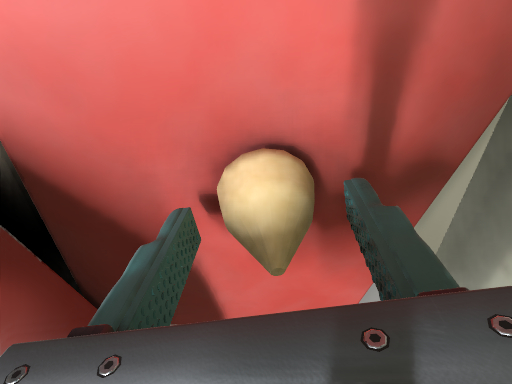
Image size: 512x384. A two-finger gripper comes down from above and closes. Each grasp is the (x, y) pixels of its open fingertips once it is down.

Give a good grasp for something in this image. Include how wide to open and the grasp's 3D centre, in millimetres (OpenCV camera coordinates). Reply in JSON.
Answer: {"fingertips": [[177, 217], [357, 204]], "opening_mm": 82, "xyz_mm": [6, 9, 143]}

